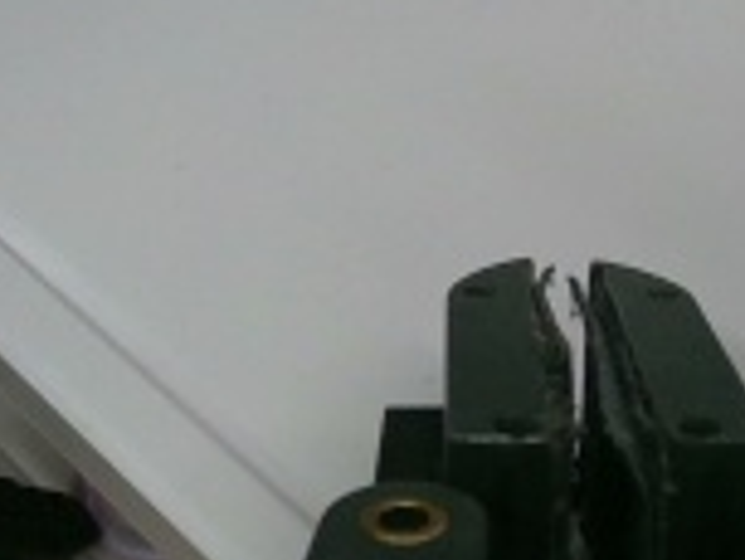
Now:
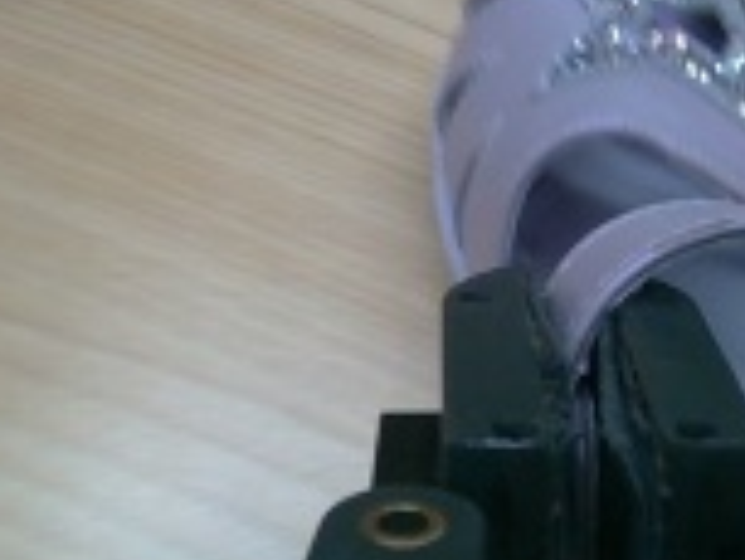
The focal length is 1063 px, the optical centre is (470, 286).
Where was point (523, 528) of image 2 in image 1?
on the gripper
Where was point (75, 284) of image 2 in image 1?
out of view
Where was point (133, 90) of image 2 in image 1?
out of view
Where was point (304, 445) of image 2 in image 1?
out of view
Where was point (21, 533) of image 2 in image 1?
out of view
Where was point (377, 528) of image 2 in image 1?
on the gripper
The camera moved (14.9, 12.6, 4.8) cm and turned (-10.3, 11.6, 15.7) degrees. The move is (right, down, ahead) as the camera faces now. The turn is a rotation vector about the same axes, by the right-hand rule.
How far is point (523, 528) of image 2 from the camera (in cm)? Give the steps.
In image 1: it moves with the camera, so can't triangulate
Depth by eye ≈ 7.8 cm
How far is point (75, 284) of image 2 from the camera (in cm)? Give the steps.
In image 1: out of view, so can't triangulate
Depth by eye ≈ 18.4 cm
